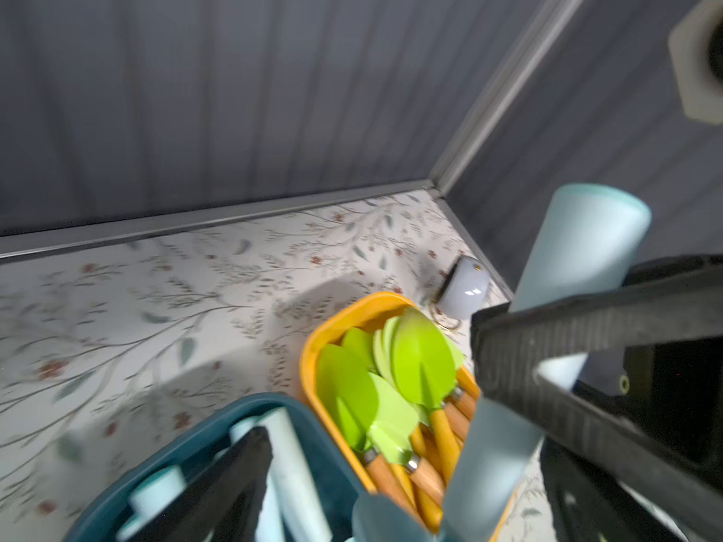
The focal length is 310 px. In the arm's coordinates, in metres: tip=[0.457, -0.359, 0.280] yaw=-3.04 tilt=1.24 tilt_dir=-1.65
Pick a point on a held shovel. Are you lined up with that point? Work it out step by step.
Held shovel: at (577, 250)
Spot straight below the gripper: (282, 508)
Offset right in the picture ≈ 0.012 m
Offset up in the picture ≈ 0.025 m
Picture right, in the arm's axes = (cos(yaw), sin(yaw)) = (cos(-3.04), sin(-3.04)) = (-0.995, -0.101)
Picture up, in the arm's axes = (-sin(yaw), cos(yaw)) = (0.101, -0.995)
Move = offset right × picture right + offset up × picture up = 0.012 × (-0.995, -0.101) + 0.025 × (0.101, -0.995) = (-0.009, -0.026) m
Target = tip + move = (0.457, -0.359) + (-0.009, -0.026) = (0.448, -0.385) m
Length of the move = √((-0.009)² + (-0.026)²) = 0.028 m
Lined up (within 0.02 m)? 0.028 ≥ 0.02, so no
